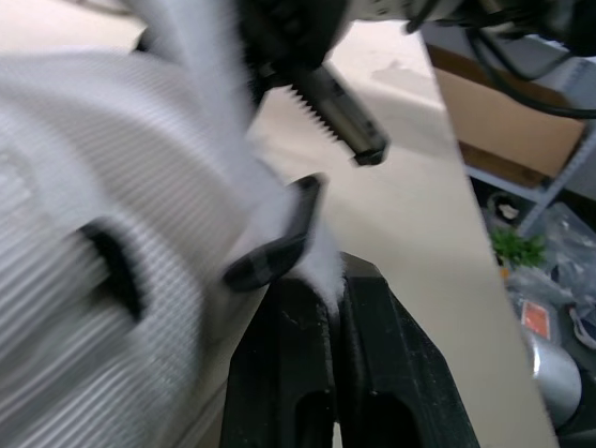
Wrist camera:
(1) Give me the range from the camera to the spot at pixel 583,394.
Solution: 0.30m
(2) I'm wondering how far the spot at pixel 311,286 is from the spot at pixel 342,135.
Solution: 0.09m
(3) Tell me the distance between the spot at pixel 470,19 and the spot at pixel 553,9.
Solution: 0.04m
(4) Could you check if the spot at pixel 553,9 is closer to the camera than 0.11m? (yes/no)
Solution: No
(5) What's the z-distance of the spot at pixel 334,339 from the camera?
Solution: 0.07m
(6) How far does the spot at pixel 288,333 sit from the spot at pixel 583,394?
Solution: 0.33m
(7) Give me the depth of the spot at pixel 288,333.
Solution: 0.06m
